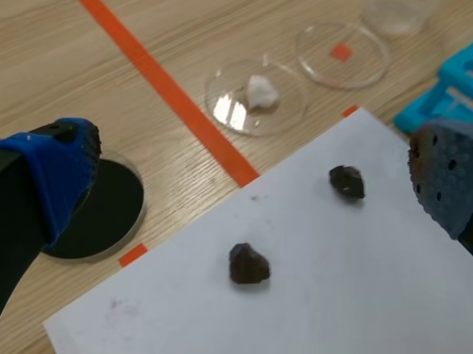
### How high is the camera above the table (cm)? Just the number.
26.8

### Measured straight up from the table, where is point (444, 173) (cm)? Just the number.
18.7

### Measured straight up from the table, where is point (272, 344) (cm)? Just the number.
0.0

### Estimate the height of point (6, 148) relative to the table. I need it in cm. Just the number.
19.7

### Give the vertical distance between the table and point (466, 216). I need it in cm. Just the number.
18.6

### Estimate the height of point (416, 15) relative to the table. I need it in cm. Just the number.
2.4

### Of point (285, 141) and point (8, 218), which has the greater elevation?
point (8, 218)

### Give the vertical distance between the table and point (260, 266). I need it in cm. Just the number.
1.7

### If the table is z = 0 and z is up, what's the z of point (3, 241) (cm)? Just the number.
19.1

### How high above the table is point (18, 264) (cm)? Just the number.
18.3

